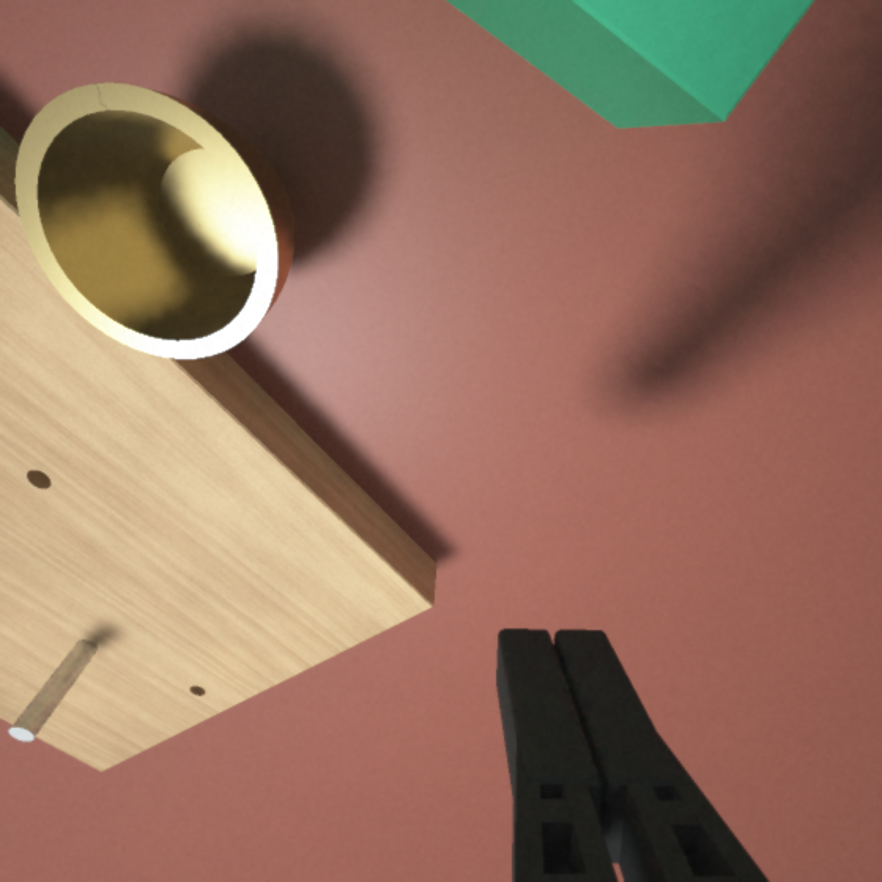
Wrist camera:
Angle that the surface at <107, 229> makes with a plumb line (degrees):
12
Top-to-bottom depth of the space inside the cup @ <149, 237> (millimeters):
30
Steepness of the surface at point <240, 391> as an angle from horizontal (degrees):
90
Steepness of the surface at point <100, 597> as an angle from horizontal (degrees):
0
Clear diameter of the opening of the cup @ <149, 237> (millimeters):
40
